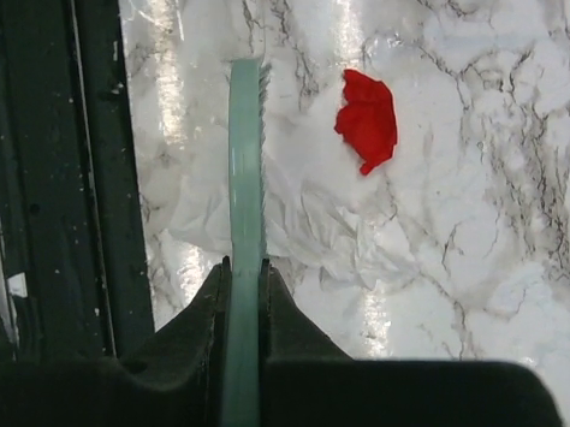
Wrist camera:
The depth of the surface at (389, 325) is 304 millimeters.
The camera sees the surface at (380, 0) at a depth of 284 millimeters.
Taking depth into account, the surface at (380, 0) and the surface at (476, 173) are 120 millimeters apart.
